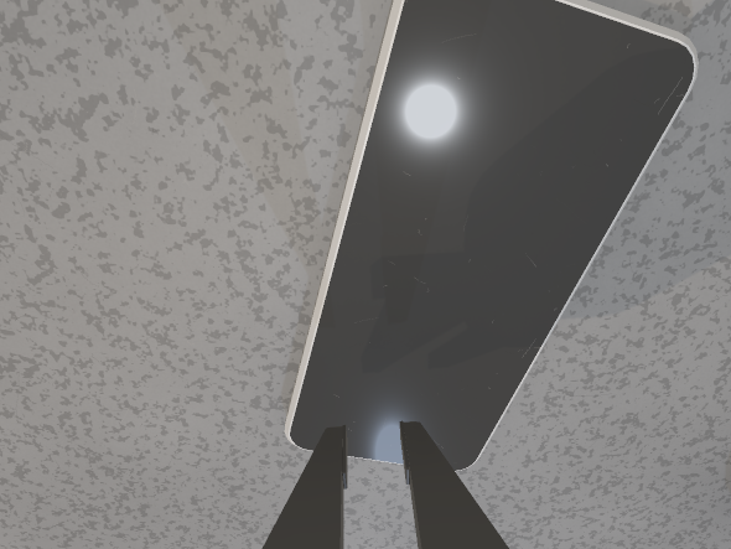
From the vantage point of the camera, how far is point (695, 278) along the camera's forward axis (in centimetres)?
13.4

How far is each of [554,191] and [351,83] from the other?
5.5 centimetres

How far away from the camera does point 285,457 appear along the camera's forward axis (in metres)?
0.166

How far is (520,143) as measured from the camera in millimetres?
104

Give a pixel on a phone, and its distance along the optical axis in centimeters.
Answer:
(476, 203), 11.1 centimeters

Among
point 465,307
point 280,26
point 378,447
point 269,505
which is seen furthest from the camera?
point 269,505

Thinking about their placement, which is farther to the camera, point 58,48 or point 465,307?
point 465,307

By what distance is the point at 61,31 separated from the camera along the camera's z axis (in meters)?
0.097

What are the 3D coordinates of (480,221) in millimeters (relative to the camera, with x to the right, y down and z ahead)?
(29, -14, 113)

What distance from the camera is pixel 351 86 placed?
0.104 meters

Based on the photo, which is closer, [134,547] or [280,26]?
[280,26]

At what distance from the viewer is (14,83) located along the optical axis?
0.101 m

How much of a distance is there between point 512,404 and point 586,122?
0.319 ft

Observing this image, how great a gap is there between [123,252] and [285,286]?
4.5 centimetres

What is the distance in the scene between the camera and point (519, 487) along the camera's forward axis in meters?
0.180

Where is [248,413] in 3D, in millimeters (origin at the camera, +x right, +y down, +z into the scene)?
(-40, 48, 154)

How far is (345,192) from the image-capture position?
4.32 inches

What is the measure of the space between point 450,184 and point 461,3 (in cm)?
3.7
